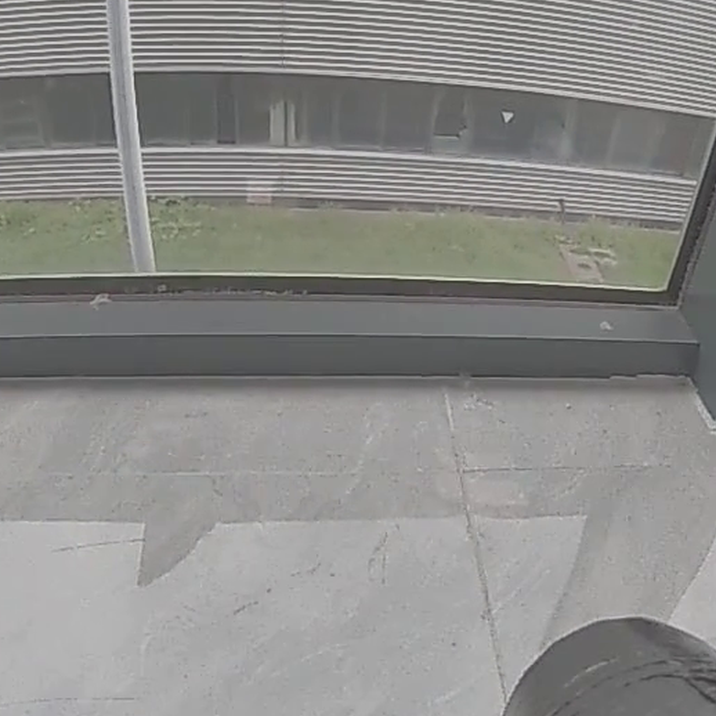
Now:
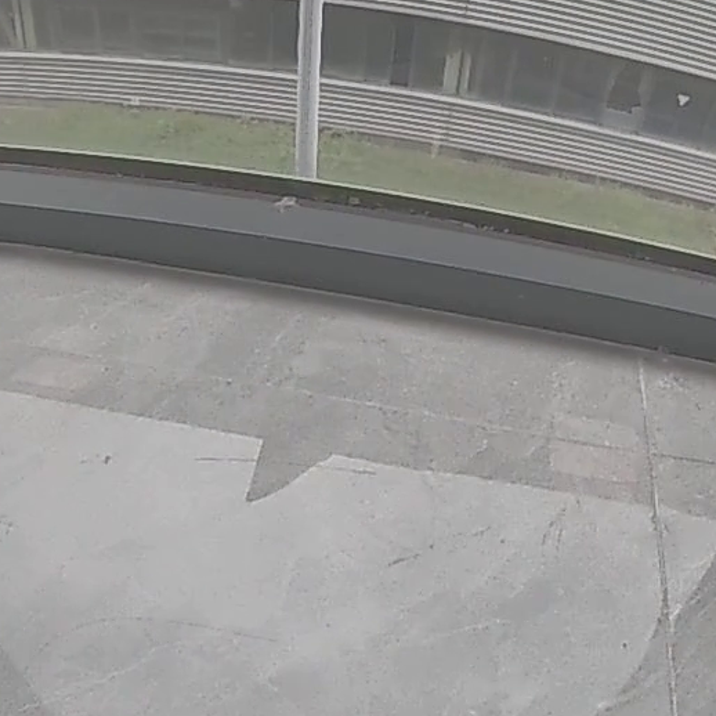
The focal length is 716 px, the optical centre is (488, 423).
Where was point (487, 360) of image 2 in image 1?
[301, 413]
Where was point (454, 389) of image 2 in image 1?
[273, 445]
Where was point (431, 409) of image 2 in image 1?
[255, 468]
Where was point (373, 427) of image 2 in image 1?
[204, 494]
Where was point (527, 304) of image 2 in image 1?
[331, 356]
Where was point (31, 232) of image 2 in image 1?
out of view
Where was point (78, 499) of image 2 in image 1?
out of view
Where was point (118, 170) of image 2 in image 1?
out of view
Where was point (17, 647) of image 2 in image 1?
out of view
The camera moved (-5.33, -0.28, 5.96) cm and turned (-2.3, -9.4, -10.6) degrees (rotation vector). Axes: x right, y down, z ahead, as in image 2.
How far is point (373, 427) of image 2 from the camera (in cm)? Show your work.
Same point in image 1: (204, 494)
Lens distortion: too large to triangulate
Depth by eye ~ 50.6 cm
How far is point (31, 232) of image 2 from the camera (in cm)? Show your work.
Same point in image 1: out of view, so can't triangulate
Depth by eye ~ 56.8 cm
